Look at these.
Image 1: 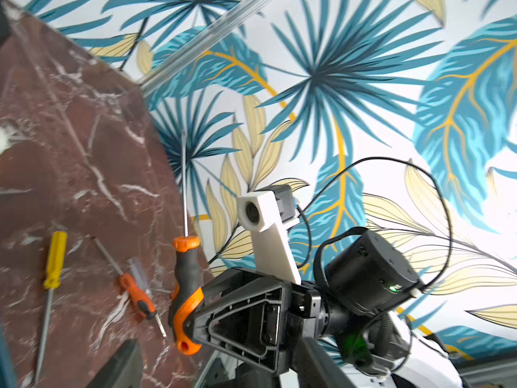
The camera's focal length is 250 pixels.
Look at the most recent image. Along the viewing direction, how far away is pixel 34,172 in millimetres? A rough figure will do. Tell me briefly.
About 306 millimetres.
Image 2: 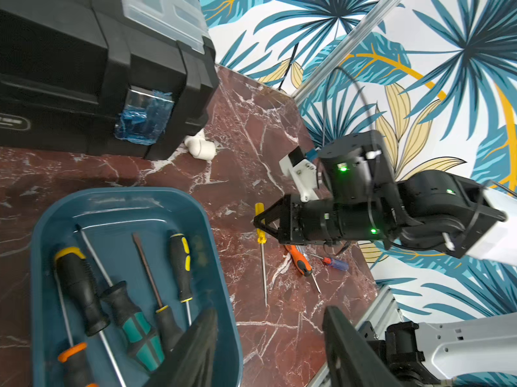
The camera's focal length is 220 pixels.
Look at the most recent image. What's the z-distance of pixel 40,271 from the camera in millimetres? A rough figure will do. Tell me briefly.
Depth: 183 millimetres.
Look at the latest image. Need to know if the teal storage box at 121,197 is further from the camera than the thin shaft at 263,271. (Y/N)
N.
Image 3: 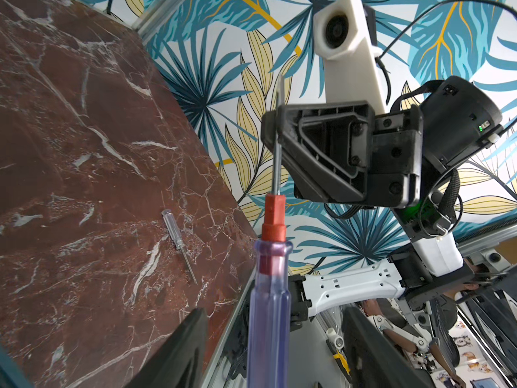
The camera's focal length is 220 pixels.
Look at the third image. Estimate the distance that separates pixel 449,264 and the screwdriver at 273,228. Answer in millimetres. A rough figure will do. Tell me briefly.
Roughly 421 millimetres.
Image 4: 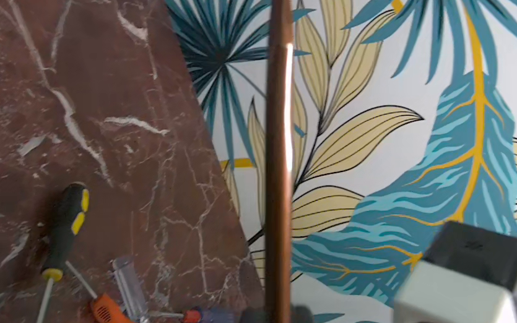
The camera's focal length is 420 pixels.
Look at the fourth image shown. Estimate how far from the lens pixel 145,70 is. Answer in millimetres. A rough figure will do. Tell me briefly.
It's 596 millimetres away.
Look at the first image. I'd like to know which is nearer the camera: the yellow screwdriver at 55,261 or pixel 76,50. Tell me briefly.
The yellow screwdriver at 55,261, by the look of it.
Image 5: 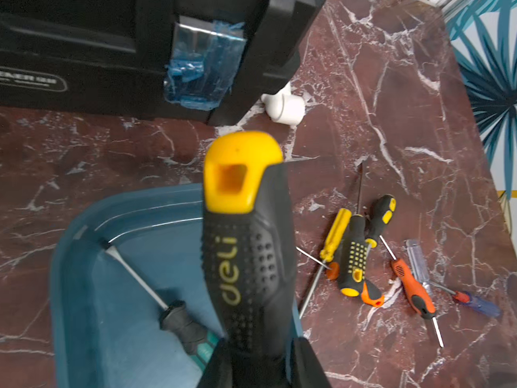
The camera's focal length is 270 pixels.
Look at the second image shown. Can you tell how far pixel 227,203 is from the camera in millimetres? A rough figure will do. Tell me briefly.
419 millimetres, roughly.
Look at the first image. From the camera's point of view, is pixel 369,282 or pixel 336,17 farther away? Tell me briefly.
pixel 336,17
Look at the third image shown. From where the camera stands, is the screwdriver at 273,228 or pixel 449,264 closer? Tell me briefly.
The screwdriver at 273,228, it seems.
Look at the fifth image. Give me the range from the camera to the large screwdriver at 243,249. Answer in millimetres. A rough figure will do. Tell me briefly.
Close to 62 millimetres.
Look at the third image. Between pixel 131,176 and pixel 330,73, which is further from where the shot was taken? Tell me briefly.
Pixel 131,176 sits farther back.
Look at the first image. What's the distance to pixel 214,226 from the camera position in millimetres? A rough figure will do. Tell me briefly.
Around 776 millimetres.
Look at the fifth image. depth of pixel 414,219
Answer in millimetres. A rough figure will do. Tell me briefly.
Its depth is about 412 millimetres.
